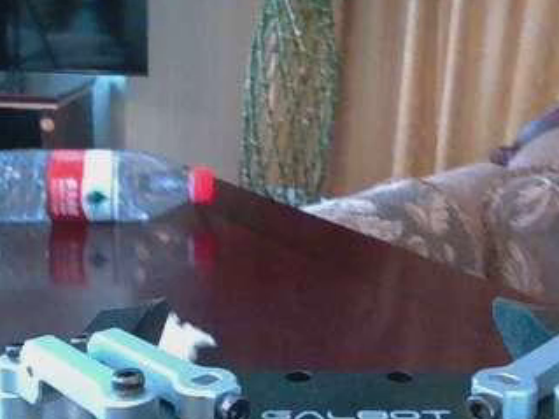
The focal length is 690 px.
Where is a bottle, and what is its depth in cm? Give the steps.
Position in the image: (20, 184)
Opposite edges: (92, 149), (92, 221)
Apparent size = 221 - 149 = 72 px
True size ~ 6.4 cm
Distance from the camera = focal length * true size / apparent size = 690 * 6.4 / 72 = 61.3 cm
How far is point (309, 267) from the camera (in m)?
0.54
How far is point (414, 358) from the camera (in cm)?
41.6
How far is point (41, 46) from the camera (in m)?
2.33
